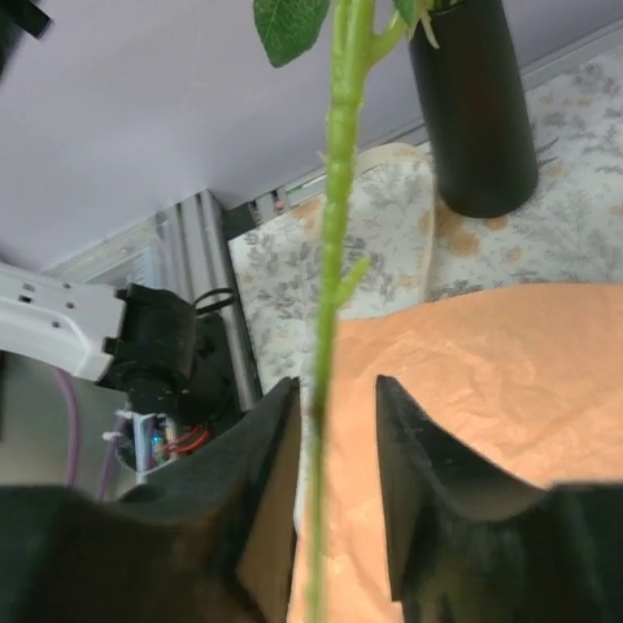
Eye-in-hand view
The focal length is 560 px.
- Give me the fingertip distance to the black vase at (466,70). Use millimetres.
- roughly 354 mm
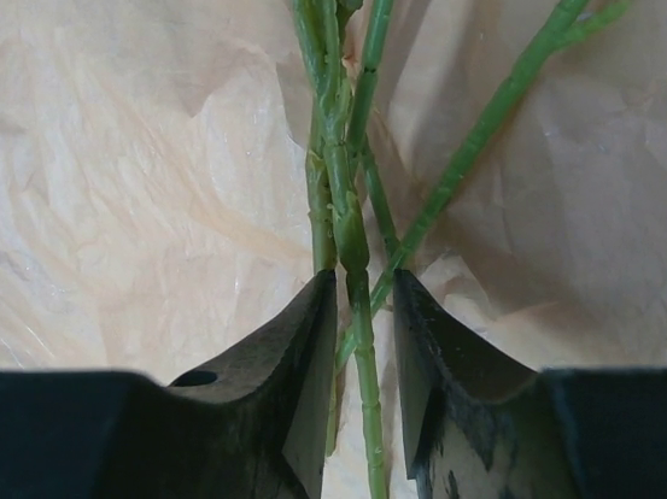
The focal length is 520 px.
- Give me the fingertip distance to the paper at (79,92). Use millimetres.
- roughly 145 mm
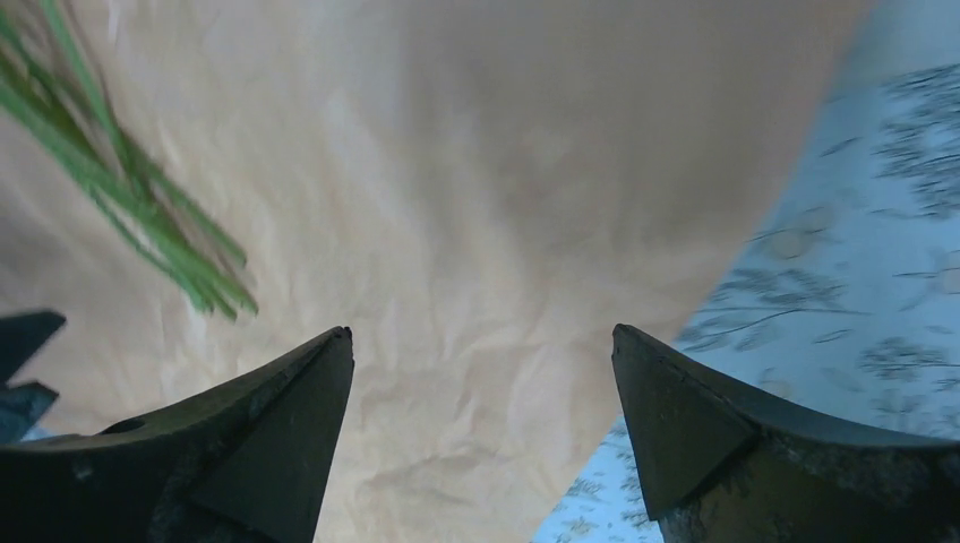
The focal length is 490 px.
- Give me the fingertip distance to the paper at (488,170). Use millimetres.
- roughly 70 mm
